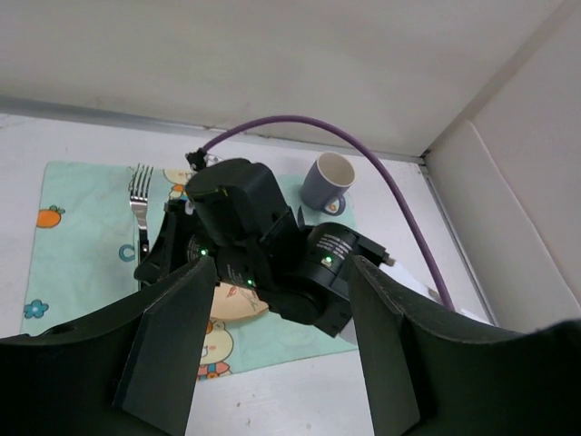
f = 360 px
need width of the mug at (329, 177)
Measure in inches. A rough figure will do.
Best guess: 3 inches.
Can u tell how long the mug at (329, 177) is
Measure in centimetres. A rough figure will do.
Roughly 11 centimetres.
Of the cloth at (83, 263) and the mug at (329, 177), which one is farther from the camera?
The mug is deeper.
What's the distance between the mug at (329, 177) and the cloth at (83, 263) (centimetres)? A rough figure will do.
Just about 44 centimetres.
